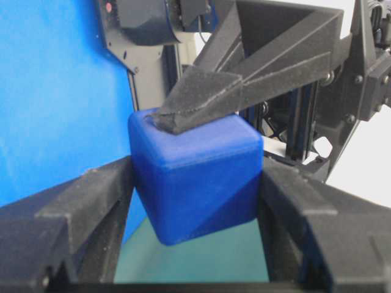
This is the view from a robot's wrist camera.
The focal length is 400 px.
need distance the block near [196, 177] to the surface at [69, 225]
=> approximately 1.9 inches
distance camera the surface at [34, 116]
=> approximately 17.4 inches
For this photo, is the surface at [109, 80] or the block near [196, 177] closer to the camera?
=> the block near [196, 177]
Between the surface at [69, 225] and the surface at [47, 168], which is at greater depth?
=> the surface at [47, 168]
